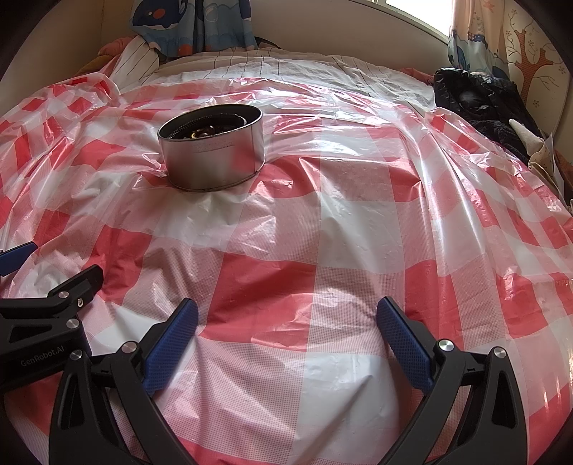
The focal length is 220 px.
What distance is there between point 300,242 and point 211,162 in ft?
0.301

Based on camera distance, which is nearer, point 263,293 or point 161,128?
point 263,293

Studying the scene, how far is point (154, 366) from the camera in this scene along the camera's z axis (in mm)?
59

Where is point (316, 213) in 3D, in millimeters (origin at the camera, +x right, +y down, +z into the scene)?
(19, -17, 142)

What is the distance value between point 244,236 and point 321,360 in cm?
8.4

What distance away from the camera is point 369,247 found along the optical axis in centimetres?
12.4

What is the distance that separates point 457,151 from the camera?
0.928 feet

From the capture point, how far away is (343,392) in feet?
0.240

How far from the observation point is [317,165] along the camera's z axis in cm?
17.6

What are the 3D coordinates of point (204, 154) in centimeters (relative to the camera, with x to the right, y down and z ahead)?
(-6.2, -6.4, 14.8)

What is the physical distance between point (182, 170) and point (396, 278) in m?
0.171

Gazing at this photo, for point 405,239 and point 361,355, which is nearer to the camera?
point 361,355

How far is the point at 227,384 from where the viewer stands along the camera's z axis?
7.7 centimetres

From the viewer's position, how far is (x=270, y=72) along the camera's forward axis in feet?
1.700

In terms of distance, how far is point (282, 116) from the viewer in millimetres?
256

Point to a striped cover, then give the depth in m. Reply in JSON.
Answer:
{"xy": [250, 64], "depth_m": 0.537}

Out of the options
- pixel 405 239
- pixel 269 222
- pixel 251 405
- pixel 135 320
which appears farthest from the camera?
pixel 269 222

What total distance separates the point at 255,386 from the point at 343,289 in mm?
65
